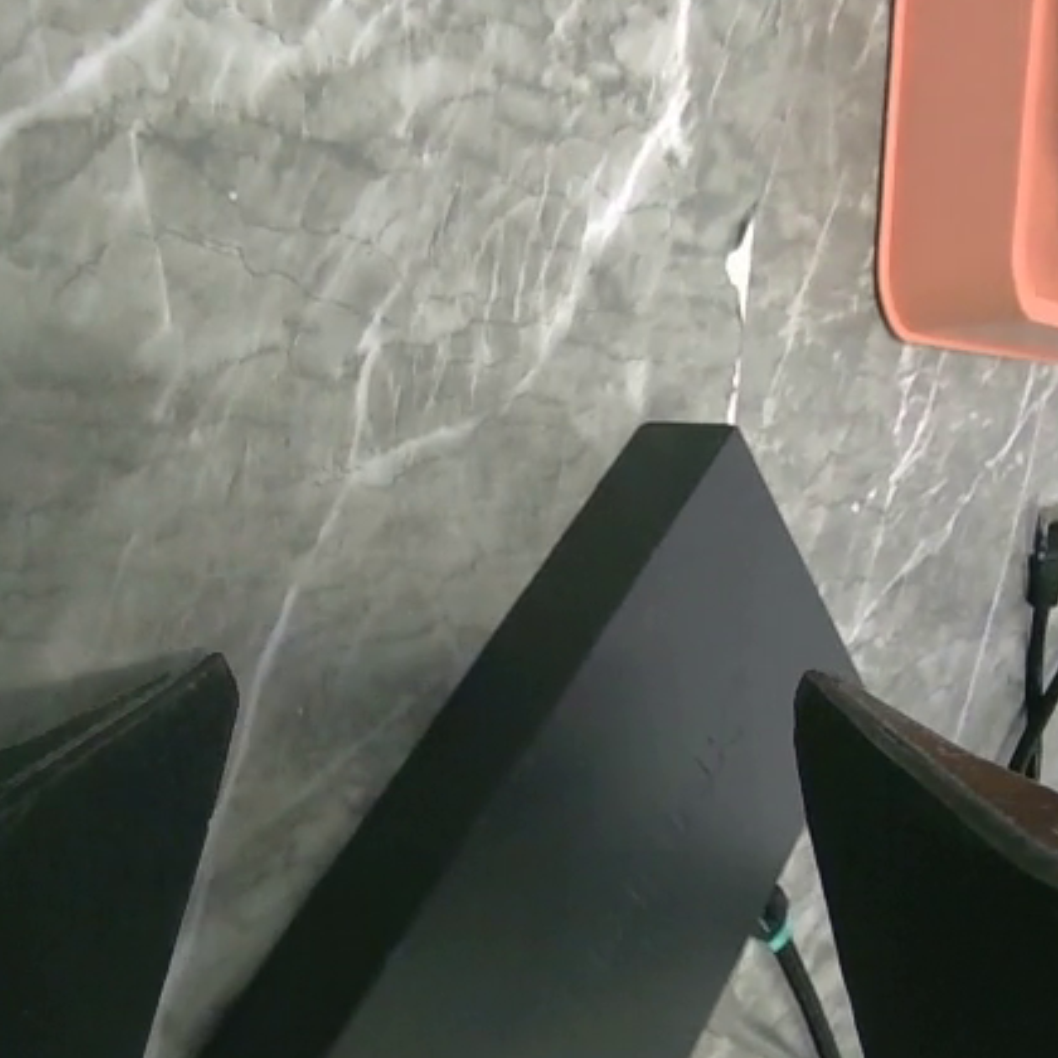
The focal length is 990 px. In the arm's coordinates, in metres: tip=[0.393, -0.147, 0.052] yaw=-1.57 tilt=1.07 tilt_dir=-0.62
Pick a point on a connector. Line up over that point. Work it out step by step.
Connector: pixel (1051, 535)
Where the gripper would land: (362, 658)
Offset right in the image ≈ 0.324 m
Offset up in the image ≈ 0.014 m
Image right, in the arm's axes = (cos(yaw), sin(yaw)) = (cos(-1.57), sin(-1.57)) = (0.001, -1.000)
Image up, in the arm's axes = (-sin(yaw), cos(yaw)) = (1.000, 0.001)
Move = offset right · image right + offset up · image up = 0.324 · (0.001, -1.000) + 0.014 · (1.000, 0.001) = (0.014, -0.324) m
Target = tip + move = (0.393, -0.147) + (0.014, -0.324) = (0.407, -0.471) m
Length of the move = √(0.014² + (-0.324)²) = 0.324 m
Lined up to begin with (within 0.02 m)? 0.324 ≥ 0.02, so no
